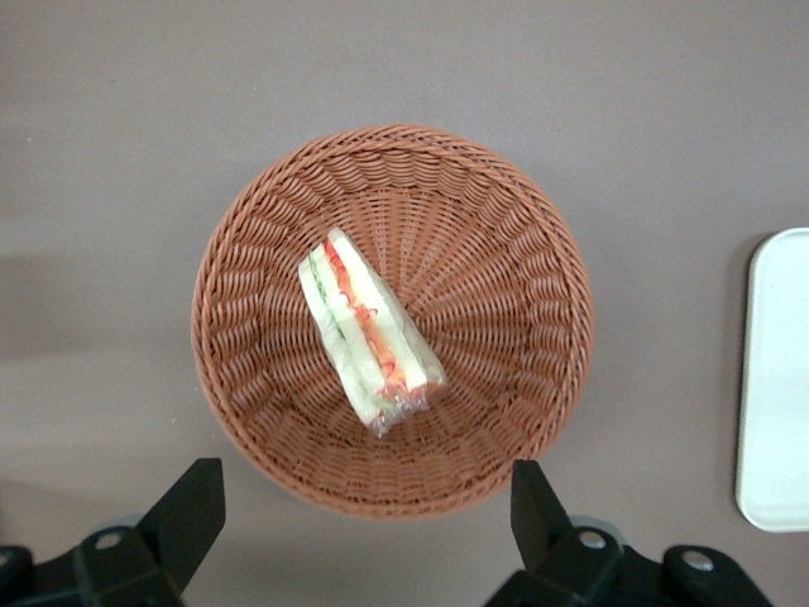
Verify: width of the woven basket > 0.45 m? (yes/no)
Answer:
no
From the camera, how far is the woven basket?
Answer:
0.388 m
